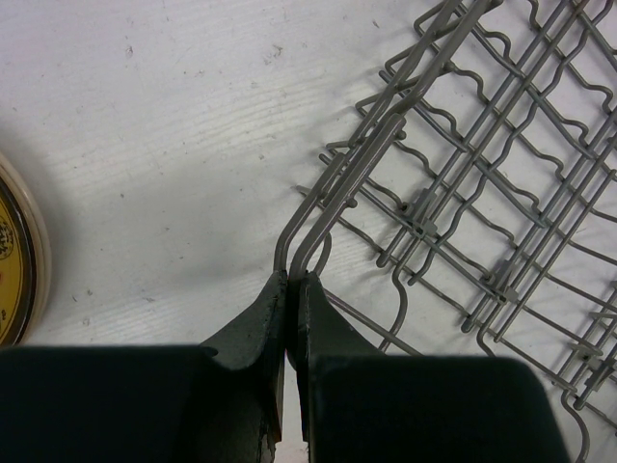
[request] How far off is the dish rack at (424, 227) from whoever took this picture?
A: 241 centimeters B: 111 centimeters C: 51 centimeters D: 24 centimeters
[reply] D
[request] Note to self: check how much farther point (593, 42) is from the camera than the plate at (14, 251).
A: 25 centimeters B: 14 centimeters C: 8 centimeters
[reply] C
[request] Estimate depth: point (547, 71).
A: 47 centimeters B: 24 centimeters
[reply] B
